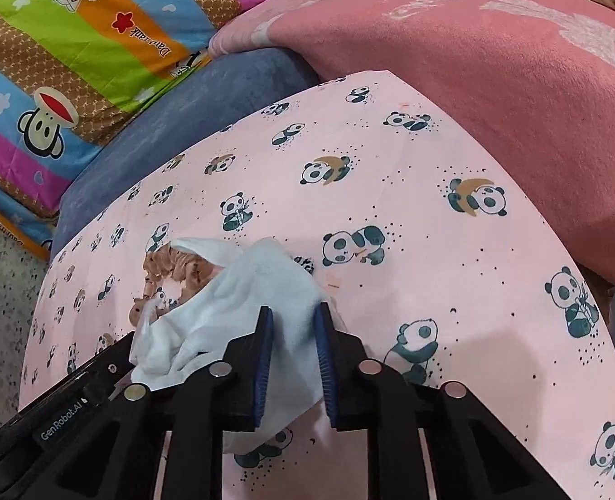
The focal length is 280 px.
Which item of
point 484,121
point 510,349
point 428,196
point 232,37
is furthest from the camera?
point 232,37

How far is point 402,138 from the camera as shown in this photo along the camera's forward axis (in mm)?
177

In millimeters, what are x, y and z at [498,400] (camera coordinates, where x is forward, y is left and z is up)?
(80, -76, -59)

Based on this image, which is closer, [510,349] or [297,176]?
[510,349]

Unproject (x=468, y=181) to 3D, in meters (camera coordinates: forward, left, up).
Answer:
(0.139, -0.092, 0.039)

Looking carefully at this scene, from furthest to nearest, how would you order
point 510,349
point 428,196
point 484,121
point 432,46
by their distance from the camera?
point 484,121 > point 432,46 > point 428,196 > point 510,349

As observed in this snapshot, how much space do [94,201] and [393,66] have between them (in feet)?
1.804

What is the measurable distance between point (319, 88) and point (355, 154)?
5.48 inches

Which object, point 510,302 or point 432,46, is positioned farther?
point 432,46

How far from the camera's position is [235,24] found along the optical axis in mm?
606

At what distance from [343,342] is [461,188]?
0.358 ft

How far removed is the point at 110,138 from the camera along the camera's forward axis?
64.1 cm

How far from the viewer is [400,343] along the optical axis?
0.110 meters

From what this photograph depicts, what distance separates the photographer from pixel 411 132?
17.6 centimetres

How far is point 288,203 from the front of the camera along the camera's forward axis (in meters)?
0.182

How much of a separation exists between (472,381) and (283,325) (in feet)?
0.269

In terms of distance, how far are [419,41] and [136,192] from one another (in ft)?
1.270

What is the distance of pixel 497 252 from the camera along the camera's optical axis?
0.112 metres

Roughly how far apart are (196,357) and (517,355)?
136 millimetres

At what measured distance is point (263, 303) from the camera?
11.6 cm

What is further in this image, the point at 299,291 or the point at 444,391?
the point at 299,291

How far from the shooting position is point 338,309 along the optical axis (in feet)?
0.426

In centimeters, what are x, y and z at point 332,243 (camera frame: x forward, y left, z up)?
(15.1, -1.4, 0.3)
